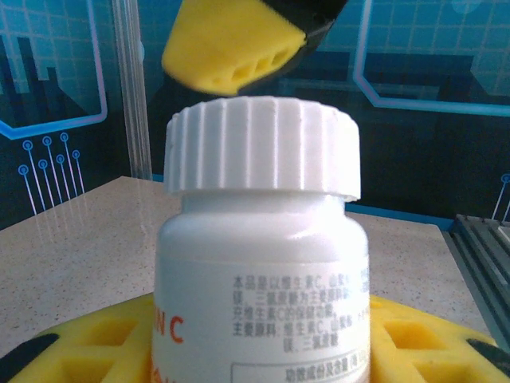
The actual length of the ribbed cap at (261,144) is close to 4 cm.
